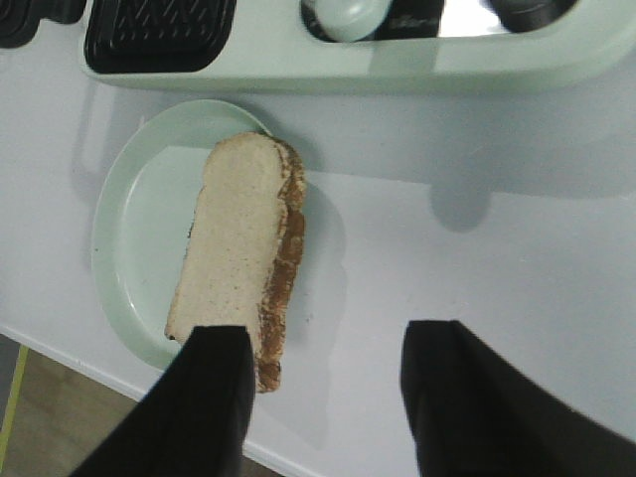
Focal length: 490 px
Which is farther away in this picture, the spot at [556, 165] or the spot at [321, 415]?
The spot at [321, 415].

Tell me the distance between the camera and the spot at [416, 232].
About 27 centimeters.

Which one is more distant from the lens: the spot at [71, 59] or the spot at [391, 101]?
The spot at [71, 59].

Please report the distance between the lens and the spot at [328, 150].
About 31 centimeters.

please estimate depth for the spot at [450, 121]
About 27 centimeters.

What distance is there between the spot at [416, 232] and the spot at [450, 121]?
About 6 centimeters.

